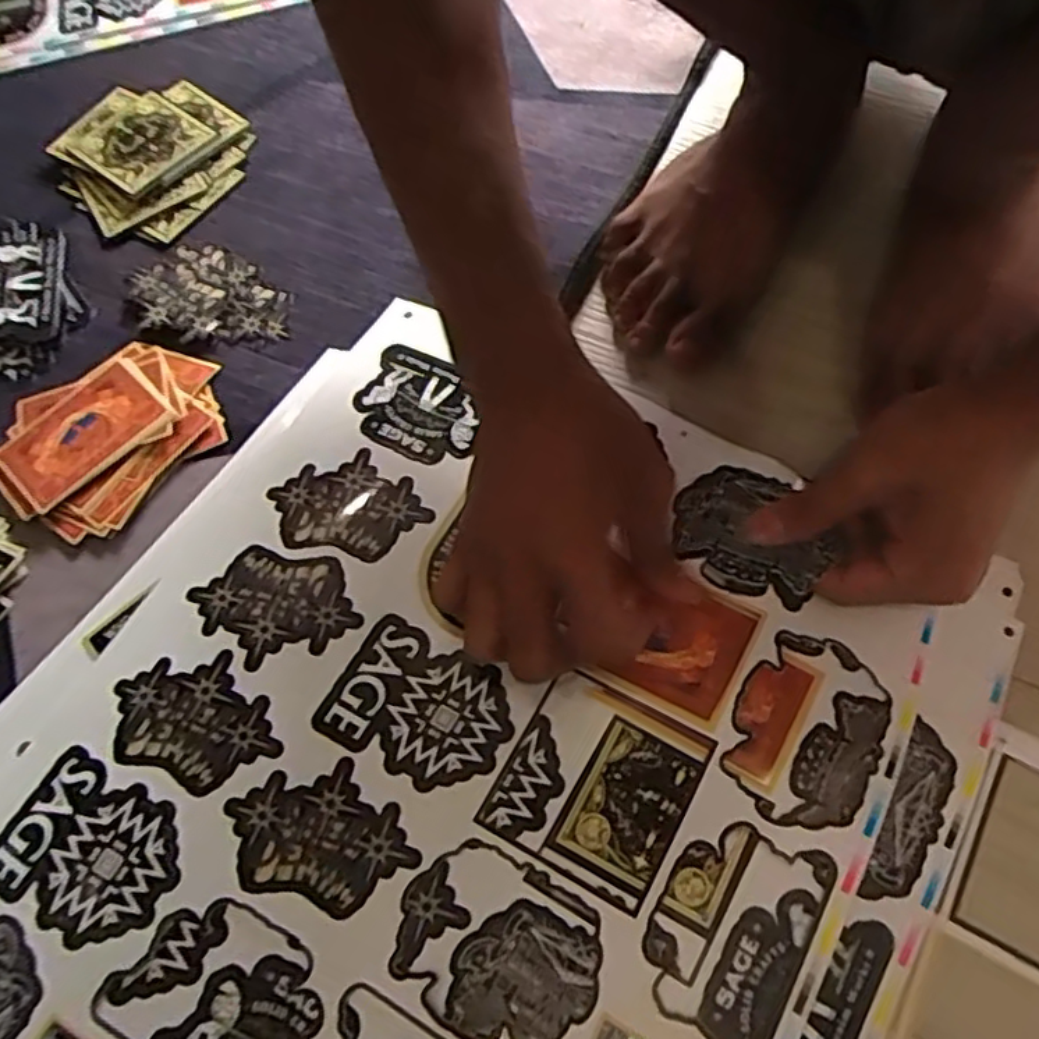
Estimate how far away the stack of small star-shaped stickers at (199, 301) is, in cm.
46.5
